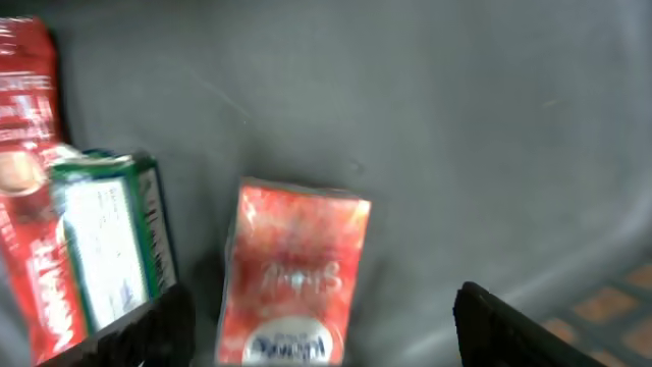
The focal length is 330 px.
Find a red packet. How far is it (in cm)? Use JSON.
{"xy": [290, 275], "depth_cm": 11.5}
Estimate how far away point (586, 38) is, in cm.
17.7
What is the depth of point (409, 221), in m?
0.17
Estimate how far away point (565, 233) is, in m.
0.19
